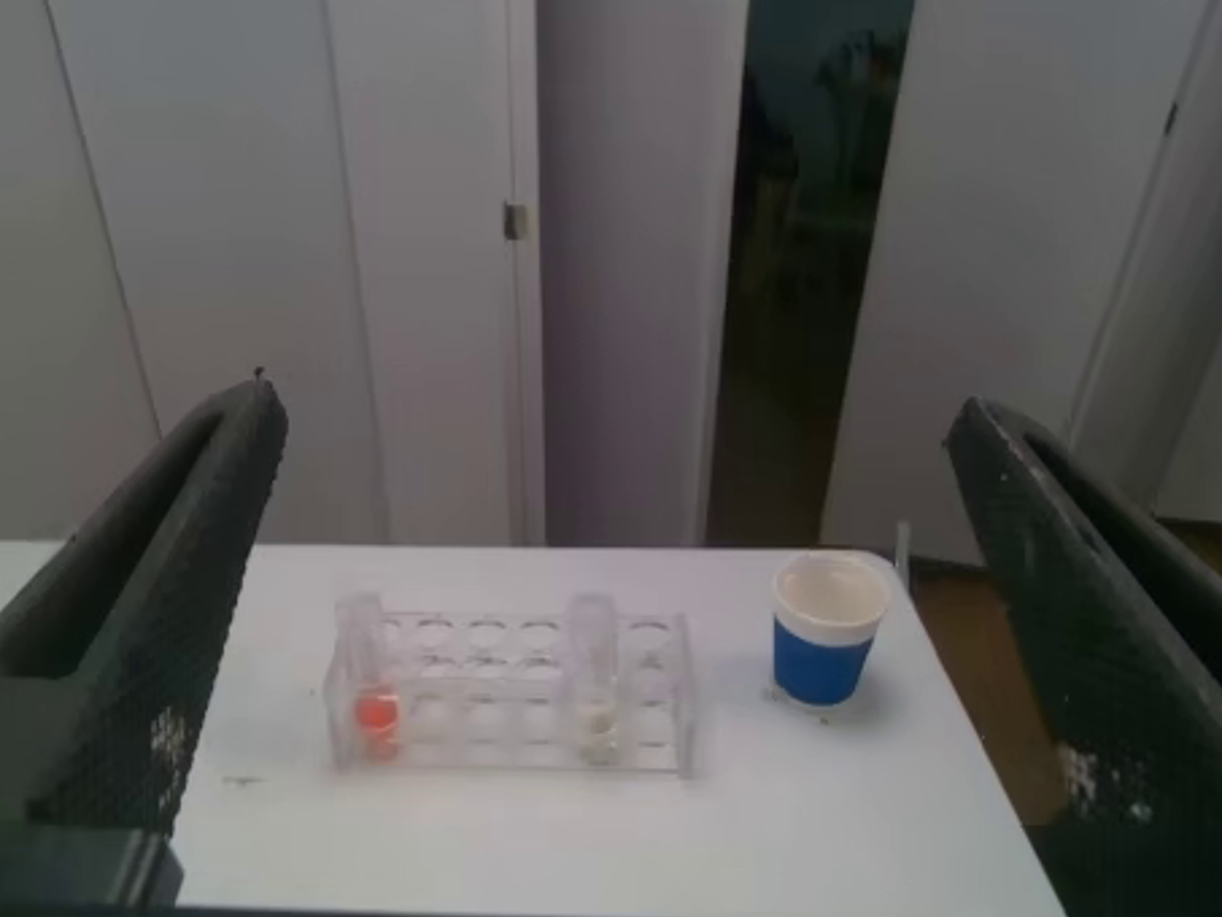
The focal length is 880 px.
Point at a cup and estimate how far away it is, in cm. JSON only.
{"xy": [829, 586], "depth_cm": 60.6}
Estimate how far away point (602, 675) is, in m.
0.557
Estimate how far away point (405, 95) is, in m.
1.146
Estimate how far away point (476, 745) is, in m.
0.581
